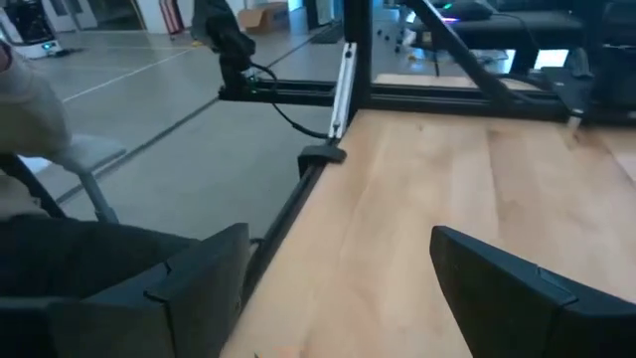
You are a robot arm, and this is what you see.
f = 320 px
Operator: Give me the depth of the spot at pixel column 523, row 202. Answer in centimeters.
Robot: I'd estimate 33.2 centimeters.
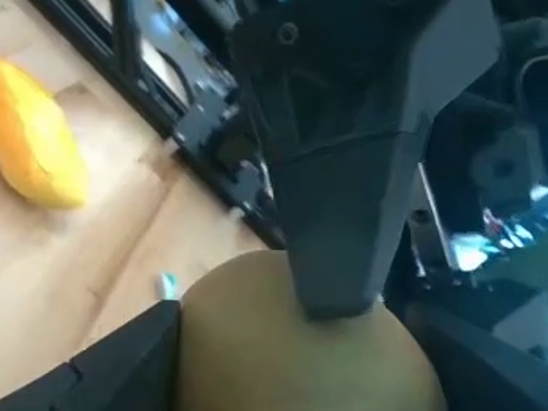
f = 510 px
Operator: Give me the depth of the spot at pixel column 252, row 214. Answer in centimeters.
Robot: I'd estimate 60.7 centimeters.
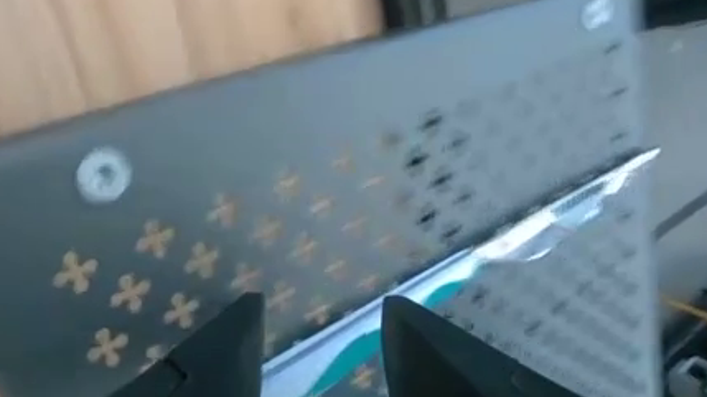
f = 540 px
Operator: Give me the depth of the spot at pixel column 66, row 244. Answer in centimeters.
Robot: I'd estimate 8.7 centimeters.
